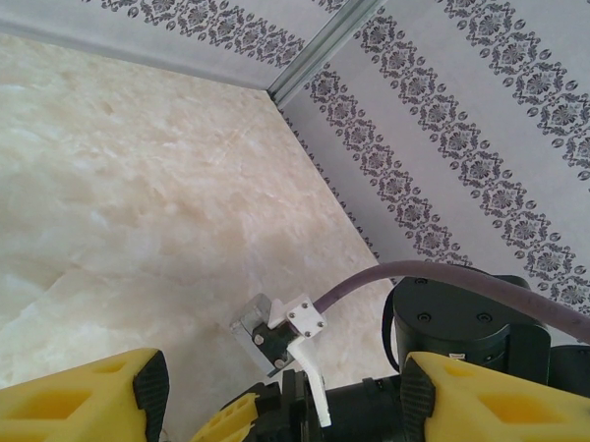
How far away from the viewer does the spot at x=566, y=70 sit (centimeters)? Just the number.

57.1

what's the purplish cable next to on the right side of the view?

the purplish cable is next to a round black piece of the robot arm.

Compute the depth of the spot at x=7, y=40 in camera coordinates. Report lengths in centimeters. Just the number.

35.7

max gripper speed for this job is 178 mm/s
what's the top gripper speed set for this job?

178 mm/s

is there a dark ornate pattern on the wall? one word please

yes

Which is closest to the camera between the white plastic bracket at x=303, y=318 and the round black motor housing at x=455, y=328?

round black motor housing

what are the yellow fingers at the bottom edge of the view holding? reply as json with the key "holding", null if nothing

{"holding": null}

